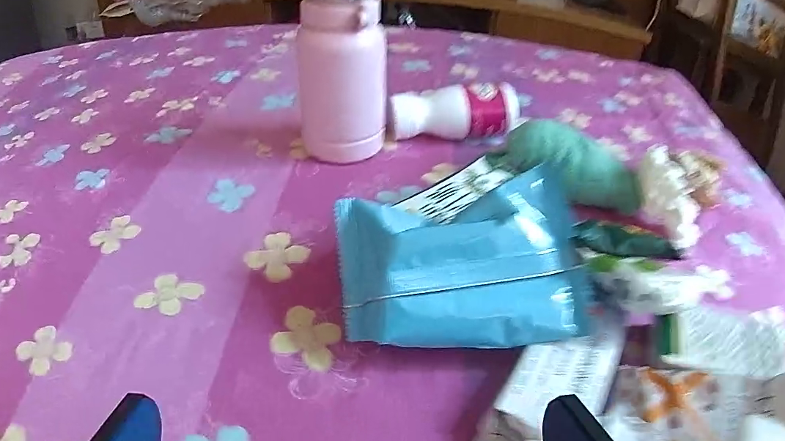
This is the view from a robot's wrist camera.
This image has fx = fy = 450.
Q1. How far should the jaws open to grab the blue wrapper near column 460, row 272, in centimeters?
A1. 11.9 centimeters

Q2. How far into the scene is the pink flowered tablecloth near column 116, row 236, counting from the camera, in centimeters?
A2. 29.7 centimeters

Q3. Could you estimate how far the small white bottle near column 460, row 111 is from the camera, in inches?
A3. 13.8 inches

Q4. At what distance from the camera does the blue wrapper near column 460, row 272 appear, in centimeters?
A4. 20.4 centimeters

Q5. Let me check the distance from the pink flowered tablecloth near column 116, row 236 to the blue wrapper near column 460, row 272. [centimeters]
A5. 24.1 centimeters

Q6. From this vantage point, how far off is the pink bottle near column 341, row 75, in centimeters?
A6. 29.9 centimeters

